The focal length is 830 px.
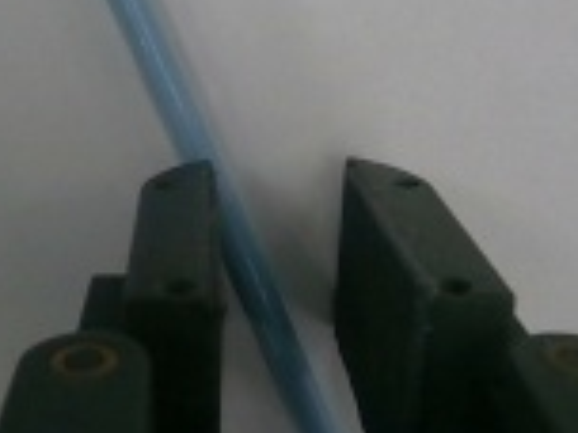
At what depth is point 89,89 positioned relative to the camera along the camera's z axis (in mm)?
110

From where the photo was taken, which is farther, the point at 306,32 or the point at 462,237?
the point at 306,32

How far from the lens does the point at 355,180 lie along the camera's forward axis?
0.10 metres

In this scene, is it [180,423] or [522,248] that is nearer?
[180,423]

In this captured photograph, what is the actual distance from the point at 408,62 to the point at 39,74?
0.05 m

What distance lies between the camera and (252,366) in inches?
4.53

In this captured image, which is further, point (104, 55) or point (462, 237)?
point (104, 55)

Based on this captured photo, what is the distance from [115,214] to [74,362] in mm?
45

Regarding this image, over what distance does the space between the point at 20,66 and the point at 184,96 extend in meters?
0.02

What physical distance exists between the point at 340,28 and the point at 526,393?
0.197 ft

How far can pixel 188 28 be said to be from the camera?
110mm

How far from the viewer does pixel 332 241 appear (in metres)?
0.11

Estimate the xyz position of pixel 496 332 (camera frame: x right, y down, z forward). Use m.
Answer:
(0.018, 0.010, 0.074)

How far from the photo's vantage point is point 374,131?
113 millimetres

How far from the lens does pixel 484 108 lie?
11.4cm

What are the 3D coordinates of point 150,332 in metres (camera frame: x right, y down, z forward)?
(-0.012, 0.010, 0.072)

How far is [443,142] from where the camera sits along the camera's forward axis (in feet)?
0.38

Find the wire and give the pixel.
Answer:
(237, 229)
